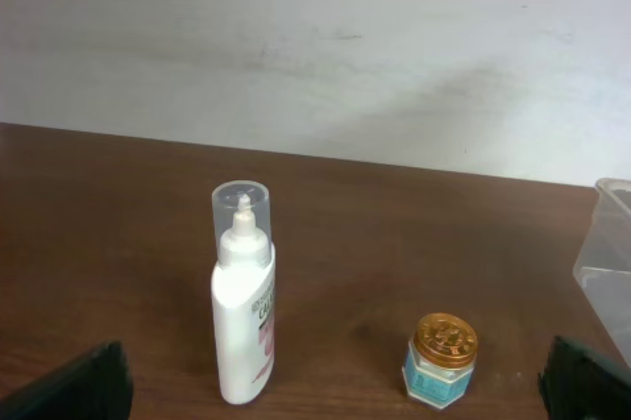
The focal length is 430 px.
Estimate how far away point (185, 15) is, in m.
0.56
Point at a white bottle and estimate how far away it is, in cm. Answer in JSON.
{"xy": [244, 269], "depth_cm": 22.6}
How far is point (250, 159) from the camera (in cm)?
60.5
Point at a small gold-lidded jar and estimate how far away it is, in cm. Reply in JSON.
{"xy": [438, 367], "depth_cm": 26.3}
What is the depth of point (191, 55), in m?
0.58
